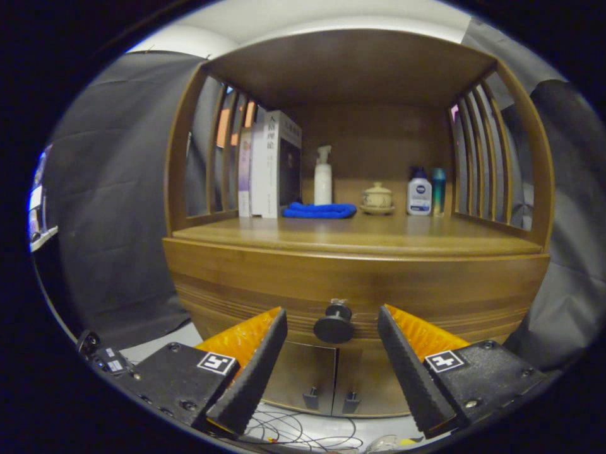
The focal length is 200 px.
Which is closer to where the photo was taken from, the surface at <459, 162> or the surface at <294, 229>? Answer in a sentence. Of the surface at <459, 162> and the surface at <294, 229>, the one in front from the camera's view is the surface at <294, 229>.
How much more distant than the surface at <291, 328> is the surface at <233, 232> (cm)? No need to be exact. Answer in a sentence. From the viewpoint, the surface at <233, 232> is farther than the surface at <291, 328> by approximately 6cm.
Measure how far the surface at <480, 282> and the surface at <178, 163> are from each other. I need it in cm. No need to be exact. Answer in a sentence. The surface at <178, 163> lies at a distance from the surface at <480, 282> of about 46cm.
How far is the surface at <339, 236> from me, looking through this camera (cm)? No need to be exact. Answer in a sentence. The scene depth at the surface at <339, 236> is 24cm.
